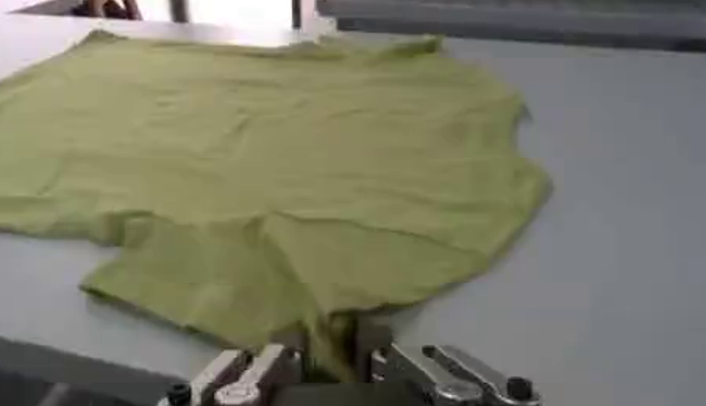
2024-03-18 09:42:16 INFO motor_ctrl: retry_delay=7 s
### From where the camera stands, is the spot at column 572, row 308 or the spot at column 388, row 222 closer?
the spot at column 572, row 308

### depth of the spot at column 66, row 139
approximately 15.7 in

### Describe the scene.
A wrinkled green garment, which looks like a shirt, is spread out on a pale grey table. A metal gripper at the bottom of the view is pinching part of the fabric. The background is bright, with a dark grey edge along the top right.

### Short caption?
Gripper holding a green garment

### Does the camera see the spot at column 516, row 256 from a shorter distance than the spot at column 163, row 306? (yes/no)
no

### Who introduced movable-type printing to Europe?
Johannes Gutenberg introduced movable-type printing to Europe in the 15th century.

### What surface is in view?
A pale grey tabletop

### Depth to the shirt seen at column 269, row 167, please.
approximately 14.4 in

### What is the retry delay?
7 s

